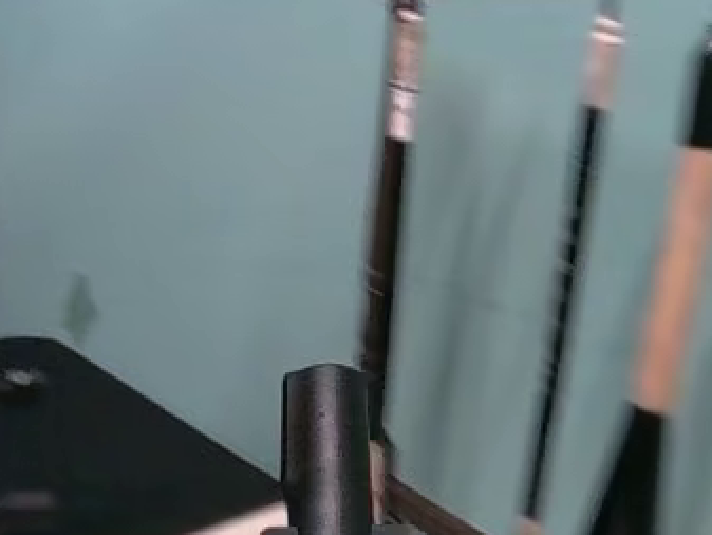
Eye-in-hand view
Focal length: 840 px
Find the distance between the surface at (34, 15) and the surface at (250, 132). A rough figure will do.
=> 37 cm.
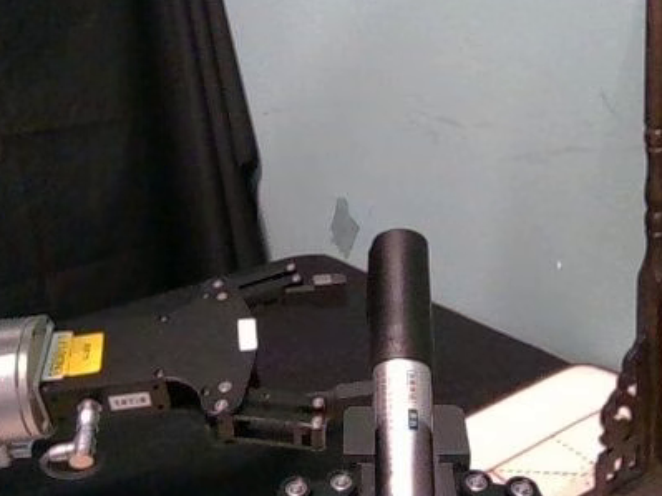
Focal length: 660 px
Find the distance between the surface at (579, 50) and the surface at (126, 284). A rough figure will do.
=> 72 cm.
